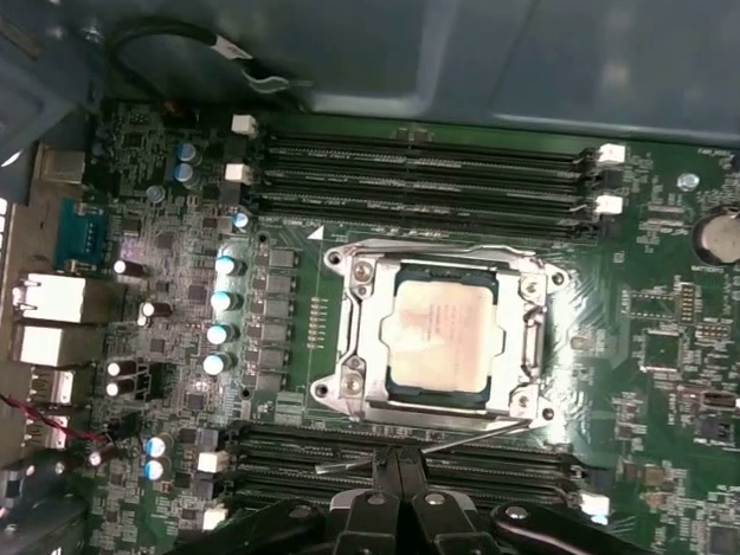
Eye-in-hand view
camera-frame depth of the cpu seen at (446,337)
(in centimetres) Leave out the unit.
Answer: 18.9
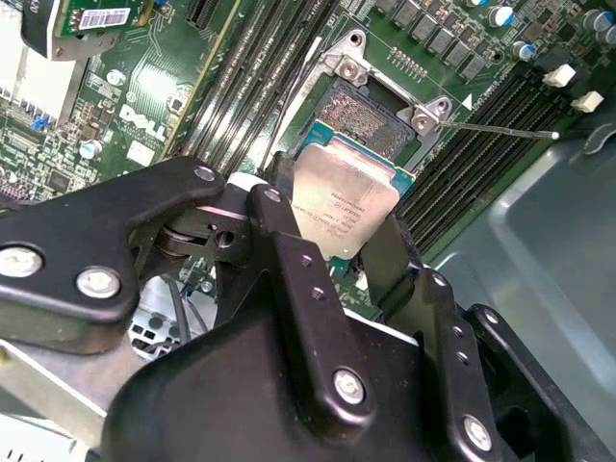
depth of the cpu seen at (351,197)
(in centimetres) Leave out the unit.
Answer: 14.6
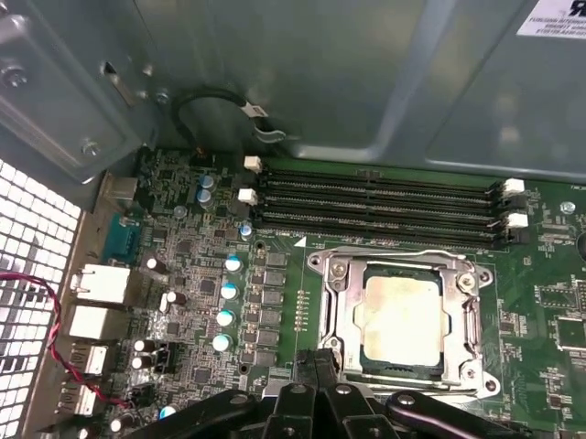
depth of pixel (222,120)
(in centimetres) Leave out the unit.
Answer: 19.5
